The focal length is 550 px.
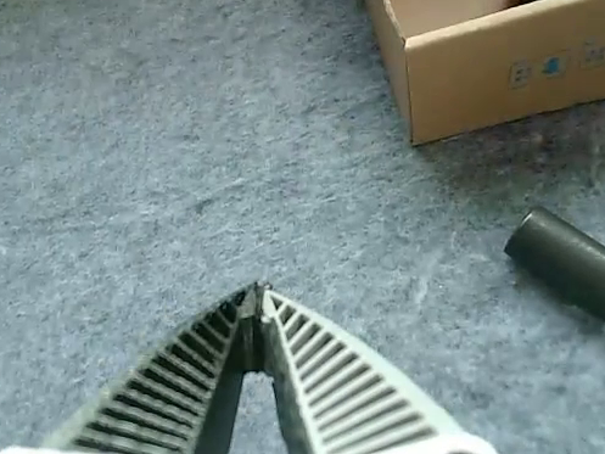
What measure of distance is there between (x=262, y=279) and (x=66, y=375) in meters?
0.077

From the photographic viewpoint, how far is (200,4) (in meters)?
0.268

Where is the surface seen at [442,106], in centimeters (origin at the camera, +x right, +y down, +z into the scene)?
(4.7, -4.0, 18.3)

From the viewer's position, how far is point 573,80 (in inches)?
7.13

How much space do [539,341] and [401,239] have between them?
0.052 meters

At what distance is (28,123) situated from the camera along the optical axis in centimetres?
25.9

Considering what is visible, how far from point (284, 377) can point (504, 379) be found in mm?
86

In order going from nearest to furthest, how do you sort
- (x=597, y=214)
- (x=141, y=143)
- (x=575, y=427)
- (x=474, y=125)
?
(x=575, y=427) → (x=597, y=214) → (x=474, y=125) → (x=141, y=143)

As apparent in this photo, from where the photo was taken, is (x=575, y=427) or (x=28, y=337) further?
(x=28, y=337)

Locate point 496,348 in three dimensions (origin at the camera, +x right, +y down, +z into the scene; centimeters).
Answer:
(5.7, 3.6, 16.5)

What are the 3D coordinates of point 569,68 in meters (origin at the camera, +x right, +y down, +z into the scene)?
(0.085, -0.050, 0.175)

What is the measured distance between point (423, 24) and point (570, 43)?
73 millimetres

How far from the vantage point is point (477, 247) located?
0.179 metres

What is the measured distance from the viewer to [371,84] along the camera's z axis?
220mm

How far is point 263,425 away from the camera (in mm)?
171

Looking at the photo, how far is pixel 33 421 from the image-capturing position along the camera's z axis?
190 millimetres

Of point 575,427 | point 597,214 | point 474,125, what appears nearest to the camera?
point 575,427

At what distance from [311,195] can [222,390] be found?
112mm

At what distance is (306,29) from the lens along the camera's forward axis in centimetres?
24.3

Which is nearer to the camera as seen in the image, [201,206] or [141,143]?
[201,206]

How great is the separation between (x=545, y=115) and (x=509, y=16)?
53 mm

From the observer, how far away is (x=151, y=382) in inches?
3.72
